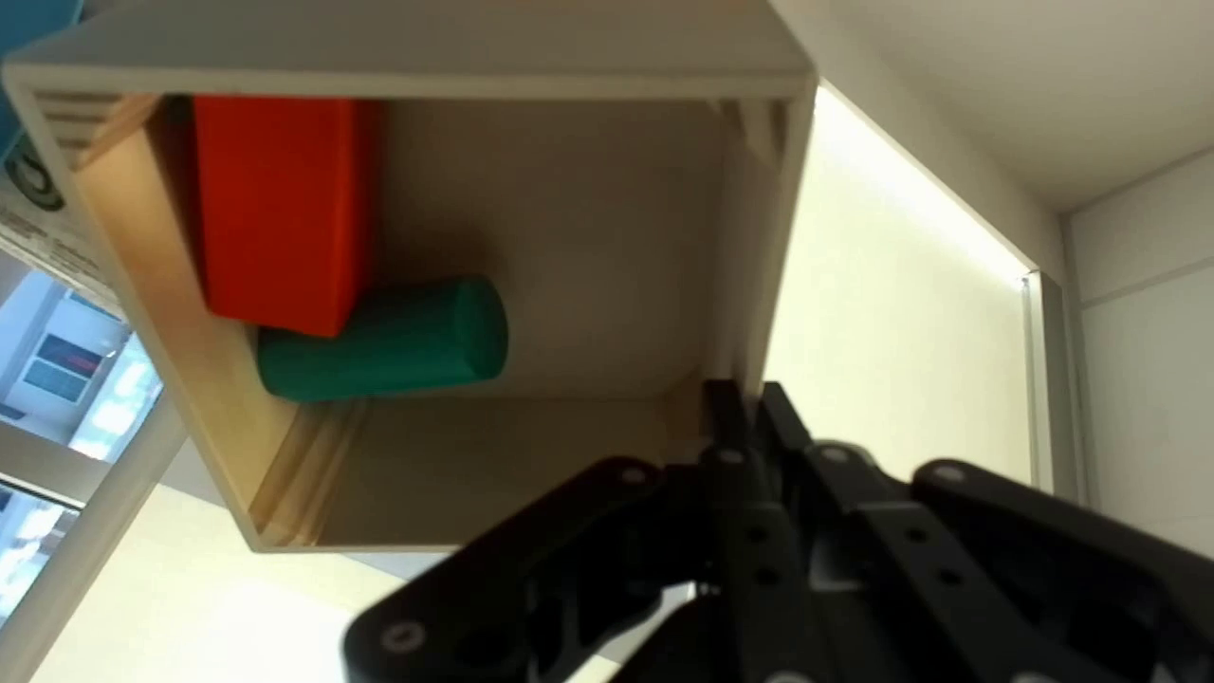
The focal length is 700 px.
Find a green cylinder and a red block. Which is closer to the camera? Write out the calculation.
Green cylinder: pixel (423, 340), depth ≈ 18.2 cm
Red block: pixel (288, 174), depth ≈ 15.4 cm
Comparison: 15.4 < 18.2
Closer to the camera: red block
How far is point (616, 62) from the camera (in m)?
0.115
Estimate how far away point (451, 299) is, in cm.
18.4
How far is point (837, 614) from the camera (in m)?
0.090
